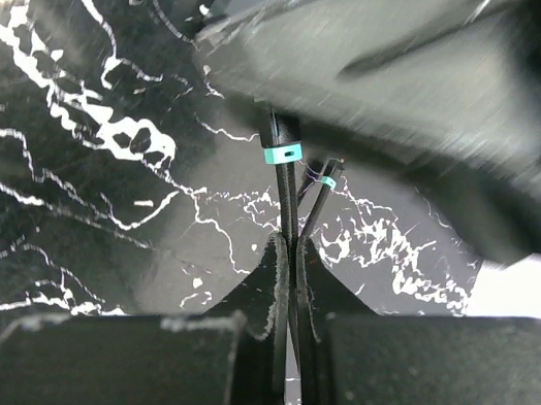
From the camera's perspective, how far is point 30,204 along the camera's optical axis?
202 mm

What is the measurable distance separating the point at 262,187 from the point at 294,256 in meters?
0.173

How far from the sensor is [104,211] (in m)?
0.225

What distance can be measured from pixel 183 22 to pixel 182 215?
11.5cm

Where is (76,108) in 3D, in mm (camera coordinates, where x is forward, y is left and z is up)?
(209, 98, 48)

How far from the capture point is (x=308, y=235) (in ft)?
1.069

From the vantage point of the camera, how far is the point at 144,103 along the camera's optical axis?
0.229 m

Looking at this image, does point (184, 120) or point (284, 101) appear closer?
point (284, 101)

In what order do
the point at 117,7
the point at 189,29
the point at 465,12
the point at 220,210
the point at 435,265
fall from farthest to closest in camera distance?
the point at 435,265
the point at 220,210
the point at 189,29
the point at 117,7
the point at 465,12

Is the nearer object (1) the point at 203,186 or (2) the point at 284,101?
(2) the point at 284,101

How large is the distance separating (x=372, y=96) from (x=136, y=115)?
169mm

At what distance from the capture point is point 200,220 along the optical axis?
0.264 meters

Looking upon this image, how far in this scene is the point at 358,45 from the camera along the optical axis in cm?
9.3

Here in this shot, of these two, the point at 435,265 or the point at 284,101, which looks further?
the point at 435,265

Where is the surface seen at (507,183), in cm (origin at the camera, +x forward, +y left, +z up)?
(8.8, -5.4, 0.4)

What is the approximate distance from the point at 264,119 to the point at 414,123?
0.059 m

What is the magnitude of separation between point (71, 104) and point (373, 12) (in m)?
0.168

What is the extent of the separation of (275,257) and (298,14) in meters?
0.066

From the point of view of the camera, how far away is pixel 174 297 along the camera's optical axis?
0.260m

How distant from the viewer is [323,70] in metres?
0.093

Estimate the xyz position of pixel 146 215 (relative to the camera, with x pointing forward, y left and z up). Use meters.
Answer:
(0.240, 0.072, -0.008)

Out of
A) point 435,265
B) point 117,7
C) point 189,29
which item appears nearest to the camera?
point 117,7

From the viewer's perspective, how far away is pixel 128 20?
0.714ft
